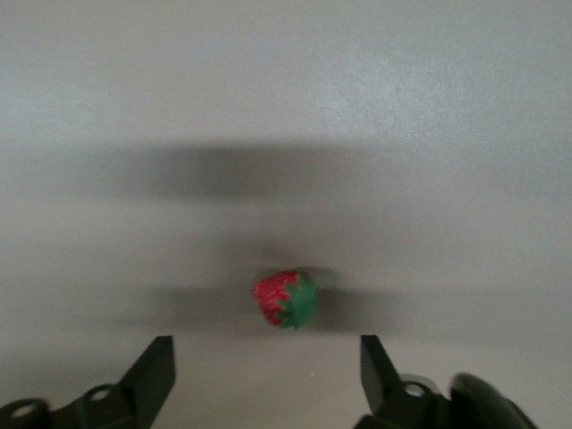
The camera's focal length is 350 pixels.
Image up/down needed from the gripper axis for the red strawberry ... up
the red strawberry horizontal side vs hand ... right
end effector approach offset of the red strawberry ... 26 mm
